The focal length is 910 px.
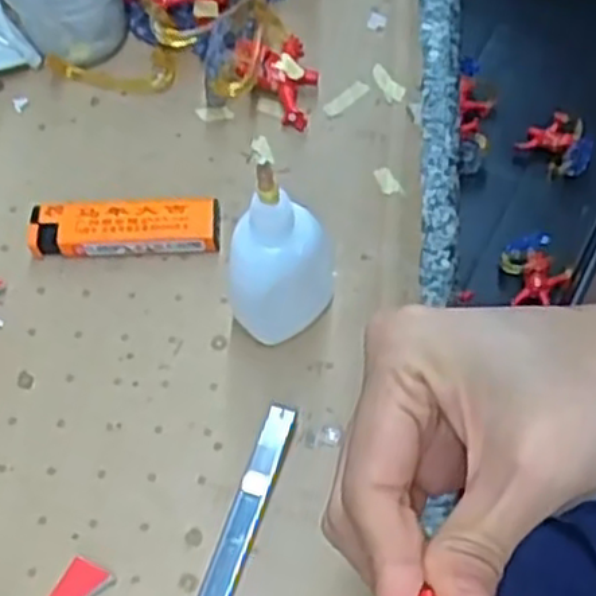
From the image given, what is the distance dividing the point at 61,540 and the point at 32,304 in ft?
0.350

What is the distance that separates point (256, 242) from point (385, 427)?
12.5cm

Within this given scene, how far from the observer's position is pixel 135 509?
35.4 centimetres

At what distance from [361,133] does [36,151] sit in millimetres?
151

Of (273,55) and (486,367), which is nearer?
(486,367)

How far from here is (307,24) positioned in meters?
0.469

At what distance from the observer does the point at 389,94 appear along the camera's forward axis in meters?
0.448

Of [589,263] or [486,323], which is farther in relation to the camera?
[589,263]

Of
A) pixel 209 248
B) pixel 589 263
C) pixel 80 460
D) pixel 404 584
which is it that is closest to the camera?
pixel 404 584

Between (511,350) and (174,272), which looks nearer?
(511,350)

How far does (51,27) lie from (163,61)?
0.172ft

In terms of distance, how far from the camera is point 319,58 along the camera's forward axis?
45.2 centimetres

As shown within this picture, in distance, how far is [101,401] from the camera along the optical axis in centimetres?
37.8

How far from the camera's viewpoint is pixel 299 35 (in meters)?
0.463

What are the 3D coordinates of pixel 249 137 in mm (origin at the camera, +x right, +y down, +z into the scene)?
(-22, -74, 439)

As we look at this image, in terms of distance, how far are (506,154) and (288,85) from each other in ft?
1.149

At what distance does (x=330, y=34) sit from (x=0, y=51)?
158 mm

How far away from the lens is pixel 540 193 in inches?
28.80

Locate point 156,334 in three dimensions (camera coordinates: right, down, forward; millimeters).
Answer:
(-59, 16, 390)

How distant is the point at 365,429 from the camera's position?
0.231 m

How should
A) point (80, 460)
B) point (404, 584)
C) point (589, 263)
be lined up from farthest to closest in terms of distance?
point (589, 263), point (80, 460), point (404, 584)

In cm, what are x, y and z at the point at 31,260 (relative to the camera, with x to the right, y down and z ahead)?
(-11.6, -1.6, 41.0)

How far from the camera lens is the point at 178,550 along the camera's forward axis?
1.133 ft
